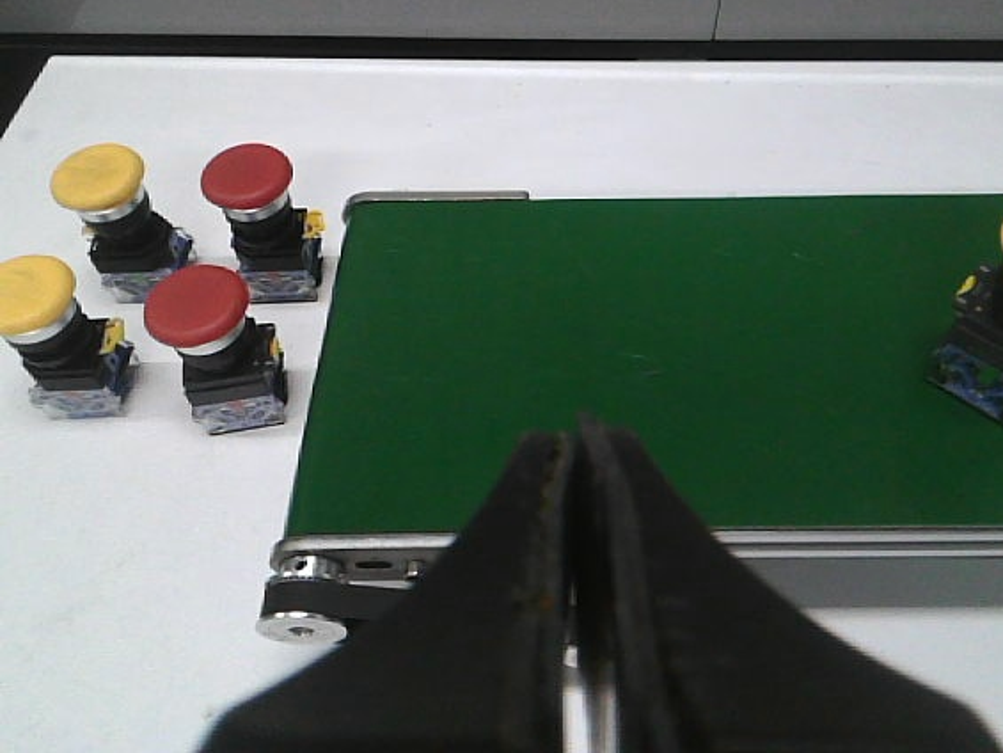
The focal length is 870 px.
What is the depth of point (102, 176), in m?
0.370
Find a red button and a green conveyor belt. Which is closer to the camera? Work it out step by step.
Red button: pixel (245, 176), depth ~ 37.1 cm
Green conveyor belt: pixel (758, 334), depth ~ 32.9 cm
Compare the depths: 32.9 < 37.1
Closer to the camera: green conveyor belt
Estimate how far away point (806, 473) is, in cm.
29.2
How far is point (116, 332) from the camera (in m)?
0.366
